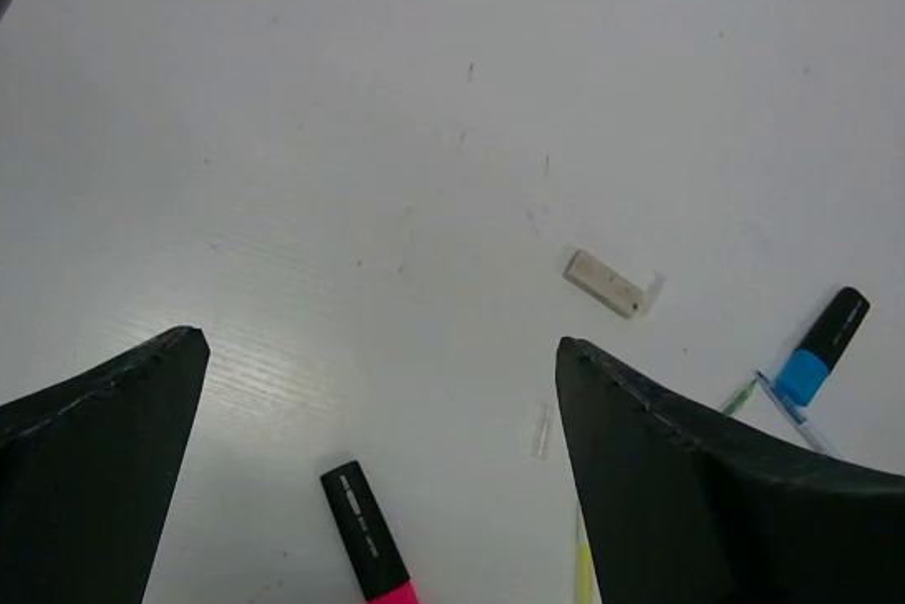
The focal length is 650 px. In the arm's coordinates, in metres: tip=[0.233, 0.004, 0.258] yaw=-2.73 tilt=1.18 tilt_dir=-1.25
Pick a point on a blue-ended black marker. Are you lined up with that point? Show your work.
Blue-ended black marker: pixel (821, 350)
Spot straight below the gripper: (297, 420)
Error right in the image ≈ 0.359 m
Error up in the image ≈ 0.055 m
Image right, in the arm's axes = (cos(yaw), sin(yaw)) = (cos(-2.73), sin(-2.73)) = (-0.916, -0.400)
Image up, in the arm's axes = (-sin(yaw), cos(yaw)) = (0.400, -0.916)
Move = error right × image right + error up × image up = 0.359 × (-0.916, -0.400) + 0.055 × (0.400, -0.916) = (-0.307, -0.194) m
Goal = tip + move = (0.233, 0.004) + (-0.307, -0.194) = (-0.074, -0.190) m
Distance to move = √((-0.307)² + (-0.194)²) = 0.363 m
Lined up (within 0.02 m)? 0.363 ≥ 0.02, so no
